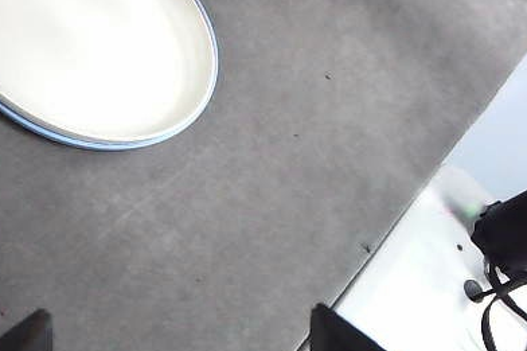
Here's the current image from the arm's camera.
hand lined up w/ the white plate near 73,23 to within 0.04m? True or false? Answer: false
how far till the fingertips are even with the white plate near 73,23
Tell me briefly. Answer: Around 0.363m to go.
